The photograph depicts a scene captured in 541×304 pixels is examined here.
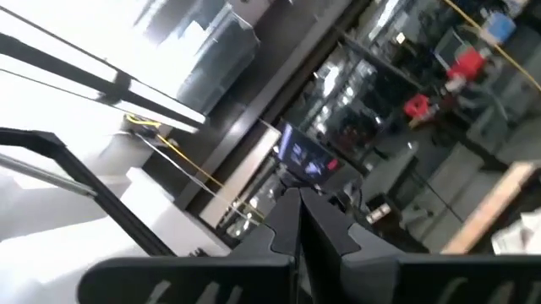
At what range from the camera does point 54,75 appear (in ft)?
3.763

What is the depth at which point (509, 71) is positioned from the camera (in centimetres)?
302.0

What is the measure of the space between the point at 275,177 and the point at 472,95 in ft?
8.076

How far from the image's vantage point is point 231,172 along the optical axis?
3703 millimetres

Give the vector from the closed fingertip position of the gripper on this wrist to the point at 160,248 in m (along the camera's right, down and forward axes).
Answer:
(-0.301, 0.223, 0.571)

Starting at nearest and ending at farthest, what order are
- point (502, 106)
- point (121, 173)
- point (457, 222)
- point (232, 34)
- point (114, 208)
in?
point (114, 208) → point (457, 222) → point (232, 34) → point (502, 106) → point (121, 173)

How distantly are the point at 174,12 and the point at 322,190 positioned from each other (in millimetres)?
1631

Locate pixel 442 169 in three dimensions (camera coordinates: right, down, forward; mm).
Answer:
(2084, 216, 3408)

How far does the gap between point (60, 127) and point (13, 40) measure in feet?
5.219

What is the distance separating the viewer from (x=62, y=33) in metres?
1.364

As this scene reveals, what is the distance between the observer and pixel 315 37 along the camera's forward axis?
3509mm

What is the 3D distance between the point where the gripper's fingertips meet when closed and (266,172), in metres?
3.598

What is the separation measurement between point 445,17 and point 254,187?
3397 mm

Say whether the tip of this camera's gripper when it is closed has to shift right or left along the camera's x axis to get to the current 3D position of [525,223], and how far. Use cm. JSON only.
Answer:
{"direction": "right", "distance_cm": 45.8}

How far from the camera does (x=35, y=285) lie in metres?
2.101

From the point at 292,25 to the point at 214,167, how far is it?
6.934 feet

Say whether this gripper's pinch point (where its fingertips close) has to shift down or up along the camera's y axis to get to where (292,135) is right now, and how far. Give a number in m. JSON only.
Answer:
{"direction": "up", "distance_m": 0.100}

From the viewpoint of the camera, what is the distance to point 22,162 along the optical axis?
1.929ft

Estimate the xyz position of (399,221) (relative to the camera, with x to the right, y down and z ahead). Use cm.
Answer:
(21.2, 12.0, 46.9)

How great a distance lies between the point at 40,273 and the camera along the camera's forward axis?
2195 millimetres

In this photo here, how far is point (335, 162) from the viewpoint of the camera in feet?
4.125

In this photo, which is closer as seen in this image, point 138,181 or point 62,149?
point 62,149

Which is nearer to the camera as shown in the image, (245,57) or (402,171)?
(402,171)

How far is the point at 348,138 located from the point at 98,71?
308.6cm

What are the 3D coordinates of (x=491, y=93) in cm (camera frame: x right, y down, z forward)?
(229.1, -62.7, 288.2)

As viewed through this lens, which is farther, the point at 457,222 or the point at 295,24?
the point at 295,24

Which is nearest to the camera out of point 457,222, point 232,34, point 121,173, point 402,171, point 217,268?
point 217,268
